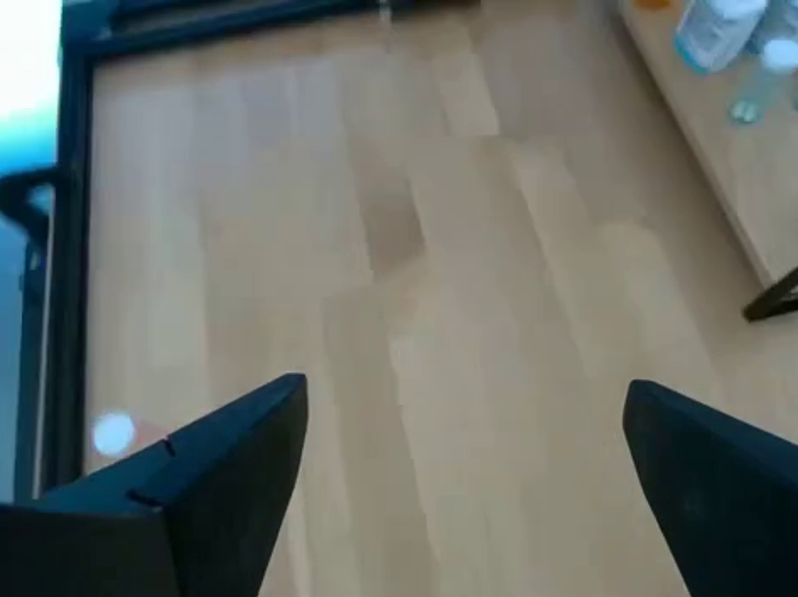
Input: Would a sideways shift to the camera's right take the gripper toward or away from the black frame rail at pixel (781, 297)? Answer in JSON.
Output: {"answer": "toward"}
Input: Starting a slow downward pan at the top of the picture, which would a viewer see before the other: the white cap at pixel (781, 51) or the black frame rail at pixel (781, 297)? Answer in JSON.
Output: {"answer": "the white cap"}
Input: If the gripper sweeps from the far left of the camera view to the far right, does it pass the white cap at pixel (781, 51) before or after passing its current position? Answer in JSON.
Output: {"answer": "after"}
